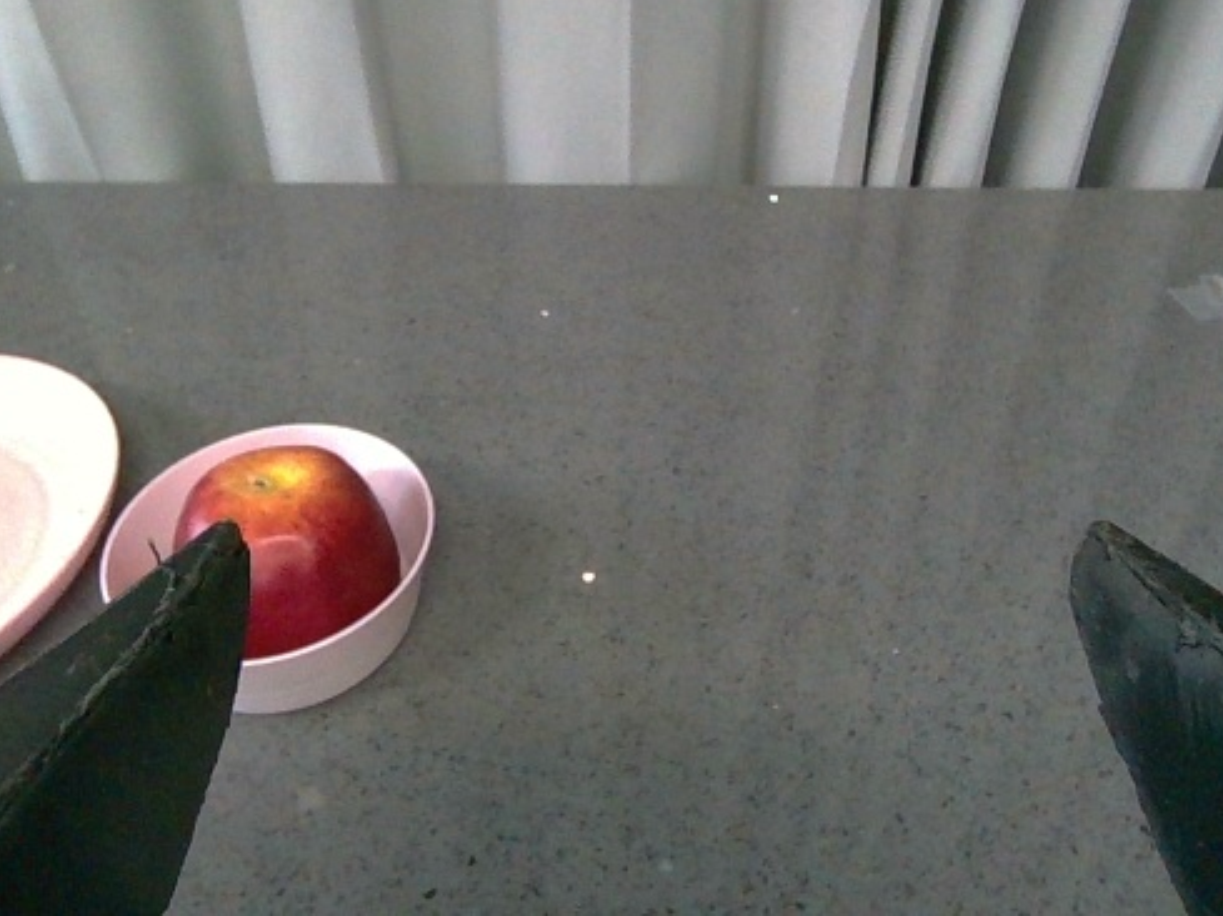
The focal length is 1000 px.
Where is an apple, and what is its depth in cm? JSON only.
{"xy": [323, 554], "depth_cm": 34.2}
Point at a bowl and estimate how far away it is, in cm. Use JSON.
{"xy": [291, 679], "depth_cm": 34.0}
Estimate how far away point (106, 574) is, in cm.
35.8
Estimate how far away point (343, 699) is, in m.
0.359
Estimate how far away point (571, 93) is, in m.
0.687
